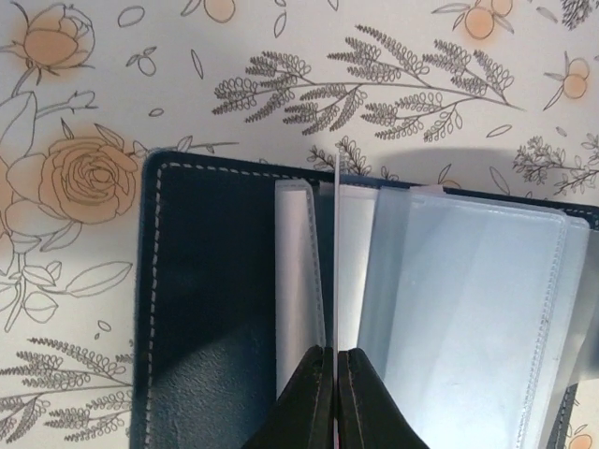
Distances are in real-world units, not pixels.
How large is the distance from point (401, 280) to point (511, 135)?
72 millimetres

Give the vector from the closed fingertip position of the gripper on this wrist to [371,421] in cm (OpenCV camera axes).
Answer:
(0.2, -0.5, -3.5)

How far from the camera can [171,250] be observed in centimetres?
12.9

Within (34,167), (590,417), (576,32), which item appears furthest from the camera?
(590,417)

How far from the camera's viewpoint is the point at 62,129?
0.122 metres

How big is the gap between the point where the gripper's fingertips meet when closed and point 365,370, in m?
0.018

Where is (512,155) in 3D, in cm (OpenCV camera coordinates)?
(8.1, -2.6, 14.8)

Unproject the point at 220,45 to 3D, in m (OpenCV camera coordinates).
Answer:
(-0.024, -0.055, 0.125)

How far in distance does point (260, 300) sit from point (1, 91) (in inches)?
3.74

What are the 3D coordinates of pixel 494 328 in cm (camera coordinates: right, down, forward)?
(6.6, 3.5, 13.2)

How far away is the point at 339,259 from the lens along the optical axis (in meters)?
0.127

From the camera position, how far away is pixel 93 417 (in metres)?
0.138

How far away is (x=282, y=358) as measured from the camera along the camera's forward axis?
0.132 metres

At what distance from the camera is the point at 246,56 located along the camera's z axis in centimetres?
12.7

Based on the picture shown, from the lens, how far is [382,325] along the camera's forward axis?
0.131 m

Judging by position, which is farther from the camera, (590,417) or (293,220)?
(590,417)

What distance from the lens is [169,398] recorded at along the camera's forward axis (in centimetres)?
13.6

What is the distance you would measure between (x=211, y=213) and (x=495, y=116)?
0.352ft

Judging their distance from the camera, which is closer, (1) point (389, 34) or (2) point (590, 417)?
(1) point (389, 34)

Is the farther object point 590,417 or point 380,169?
point 590,417

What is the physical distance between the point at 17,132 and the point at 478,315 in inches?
5.97

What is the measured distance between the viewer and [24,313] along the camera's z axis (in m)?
0.129

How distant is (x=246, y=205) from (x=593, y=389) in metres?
0.178

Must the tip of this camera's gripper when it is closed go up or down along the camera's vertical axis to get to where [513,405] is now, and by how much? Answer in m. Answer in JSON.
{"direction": "down", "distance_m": 0.029}

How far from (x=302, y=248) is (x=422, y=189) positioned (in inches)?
1.81

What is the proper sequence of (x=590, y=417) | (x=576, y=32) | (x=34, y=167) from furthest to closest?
(x=590, y=417) > (x=576, y=32) > (x=34, y=167)

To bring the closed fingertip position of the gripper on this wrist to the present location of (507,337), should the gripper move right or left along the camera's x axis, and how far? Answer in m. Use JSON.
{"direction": "right", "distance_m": 0.062}
